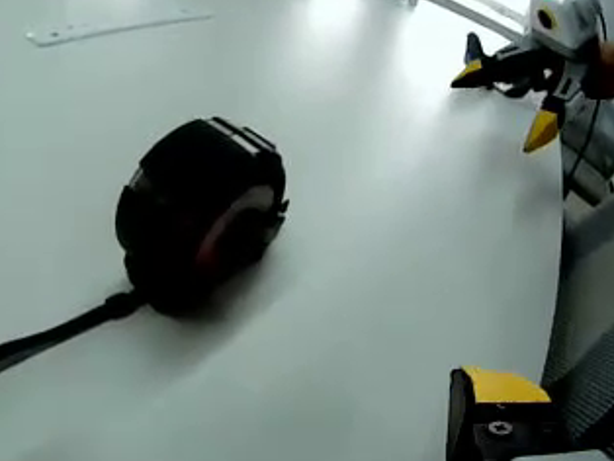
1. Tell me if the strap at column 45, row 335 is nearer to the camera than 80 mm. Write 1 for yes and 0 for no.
0
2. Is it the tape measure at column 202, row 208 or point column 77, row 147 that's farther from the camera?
Out of the tape measure at column 202, row 208 and point column 77, row 147, the one further from the camera is point column 77, row 147.
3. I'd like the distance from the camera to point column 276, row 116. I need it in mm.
The distance between the lens and point column 276, row 116 is 394 mm.
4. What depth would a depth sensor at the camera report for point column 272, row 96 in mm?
Point column 272, row 96 is at a depth of 425 mm.
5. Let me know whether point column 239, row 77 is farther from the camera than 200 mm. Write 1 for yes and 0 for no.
1
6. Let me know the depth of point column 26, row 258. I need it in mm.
Point column 26, row 258 has a depth from the camera of 194 mm.
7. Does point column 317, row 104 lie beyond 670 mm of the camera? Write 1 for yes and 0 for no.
0
